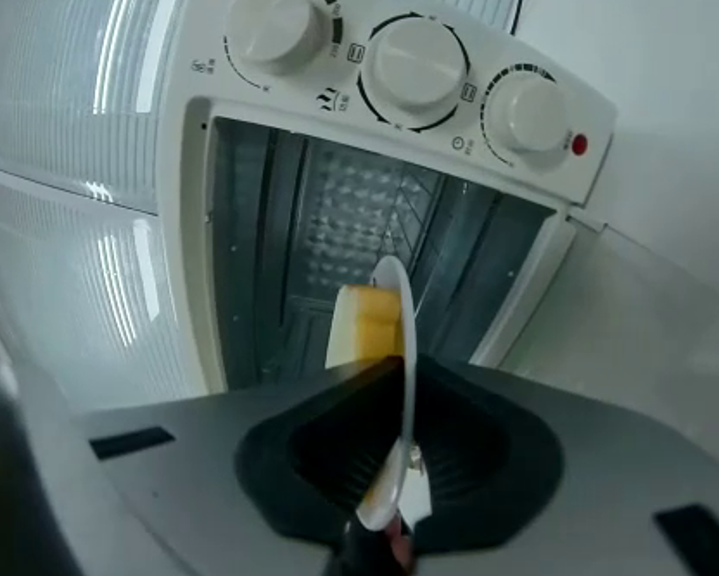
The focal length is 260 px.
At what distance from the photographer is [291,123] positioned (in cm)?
12.1

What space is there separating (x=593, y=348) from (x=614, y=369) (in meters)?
0.022

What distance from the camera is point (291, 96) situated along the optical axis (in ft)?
0.360

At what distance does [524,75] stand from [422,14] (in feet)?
0.217

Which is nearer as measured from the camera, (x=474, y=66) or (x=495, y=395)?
(x=495, y=395)

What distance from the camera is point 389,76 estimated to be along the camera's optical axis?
9.7 centimetres

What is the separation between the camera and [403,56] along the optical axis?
9.1 centimetres

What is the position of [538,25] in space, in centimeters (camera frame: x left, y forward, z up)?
(-22.8, 18.0, 33.9)

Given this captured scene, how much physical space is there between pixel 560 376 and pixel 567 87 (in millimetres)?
213

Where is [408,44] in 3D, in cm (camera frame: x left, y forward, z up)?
(-1.9, 8.8, 11.4)

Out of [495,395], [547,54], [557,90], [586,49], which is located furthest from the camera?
[547,54]

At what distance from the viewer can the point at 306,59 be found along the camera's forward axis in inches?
3.80

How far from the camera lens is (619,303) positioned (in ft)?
0.416

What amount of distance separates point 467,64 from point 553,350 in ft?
0.727

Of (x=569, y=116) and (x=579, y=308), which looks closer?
(x=569, y=116)

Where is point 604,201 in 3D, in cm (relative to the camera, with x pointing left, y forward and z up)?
(-18.4, 13.8, 5.7)

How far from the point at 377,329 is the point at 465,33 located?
0.153 metres

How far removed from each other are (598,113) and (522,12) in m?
0.325

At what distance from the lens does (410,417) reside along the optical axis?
108 mm

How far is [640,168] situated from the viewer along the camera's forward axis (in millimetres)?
104

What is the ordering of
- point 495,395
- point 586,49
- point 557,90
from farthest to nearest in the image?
point 586,49, point 557,90, point 495,395

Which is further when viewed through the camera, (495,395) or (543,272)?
(543,272)

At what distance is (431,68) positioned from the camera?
0.304 feet
